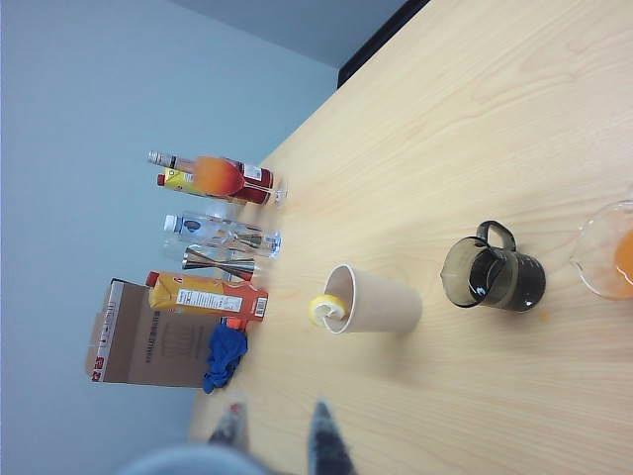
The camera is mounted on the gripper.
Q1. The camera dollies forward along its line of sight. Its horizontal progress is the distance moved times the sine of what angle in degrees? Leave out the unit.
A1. 66

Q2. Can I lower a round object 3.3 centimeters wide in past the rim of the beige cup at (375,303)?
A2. Yes.

